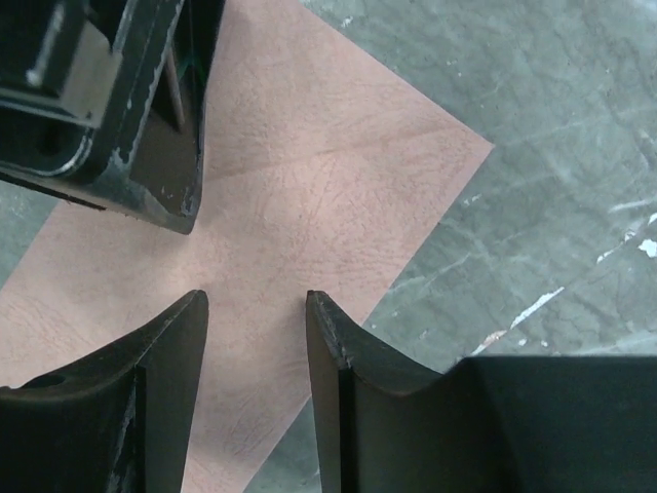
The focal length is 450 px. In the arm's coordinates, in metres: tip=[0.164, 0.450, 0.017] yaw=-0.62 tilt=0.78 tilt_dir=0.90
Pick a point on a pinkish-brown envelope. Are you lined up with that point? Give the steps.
Pinkish-brown envelope: pixel (345, 161)
Where the gripper would land if lowered straight down: (255, 296)
Offset right in the image ≈ 0.031 m
Offset up in the image ≈ 0.046 m
Image right, in the arm's axes = (cos(yaw), sin(yaw)) = (cos(-0.62), sin(-0.62)) = (0.814, -0.581)
Image up, in the arm's axes = (-sin(yaw), cos(yaw)) = (0.581, 0.814)
Move = offset right × image right + offset up × image up = 0.031 × (0.814, -0.581) + 0.046 × (0.581, 0.814) = (0.052, 0.019) m
New position = tip + move = (0.164, 0.450) + (0.052, 0.019) = (0.216, 0.469) m
Distance to move = √(0.052² + 0.019²) = 0.055 m
Lined up (within 0.02 m)? 0.055 ≥ 0.02, so no
